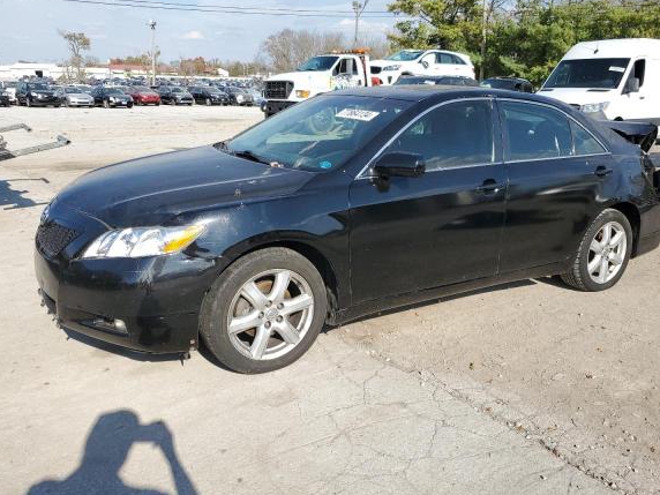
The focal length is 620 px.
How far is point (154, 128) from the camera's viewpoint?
20.7m

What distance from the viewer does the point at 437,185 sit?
4007mm

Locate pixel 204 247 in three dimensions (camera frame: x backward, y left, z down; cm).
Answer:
(-329, 66, 0)

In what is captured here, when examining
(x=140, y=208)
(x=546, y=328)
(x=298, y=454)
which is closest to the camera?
(x=298, y=454)

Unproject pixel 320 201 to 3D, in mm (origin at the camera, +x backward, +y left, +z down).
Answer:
(-3623, 57, -271)

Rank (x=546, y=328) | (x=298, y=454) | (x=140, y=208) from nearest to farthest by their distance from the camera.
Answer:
1. (x=298, y=454)
2. (x=140, y=208)
3. (x=546, y=328)

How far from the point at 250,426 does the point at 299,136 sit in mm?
2142

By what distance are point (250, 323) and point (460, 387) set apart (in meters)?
1.25

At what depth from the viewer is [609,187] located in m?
4.89

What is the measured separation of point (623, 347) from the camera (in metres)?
4.10

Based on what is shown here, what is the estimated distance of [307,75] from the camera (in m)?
19.7

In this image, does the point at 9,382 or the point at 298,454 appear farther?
the point at 9,382

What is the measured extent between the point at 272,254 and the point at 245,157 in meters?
1.10

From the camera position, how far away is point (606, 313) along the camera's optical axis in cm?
469

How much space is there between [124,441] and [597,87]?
13.6 meters

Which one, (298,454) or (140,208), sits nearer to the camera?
(298,454)

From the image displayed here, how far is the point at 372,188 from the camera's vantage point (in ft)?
12.4

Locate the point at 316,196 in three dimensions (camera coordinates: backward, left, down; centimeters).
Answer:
(-363, 8, -30)

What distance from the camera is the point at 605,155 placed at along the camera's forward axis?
195 inches

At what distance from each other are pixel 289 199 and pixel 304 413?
1190 millimetres

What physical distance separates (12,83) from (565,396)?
183 ft

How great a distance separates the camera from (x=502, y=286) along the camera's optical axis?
17.2 feet
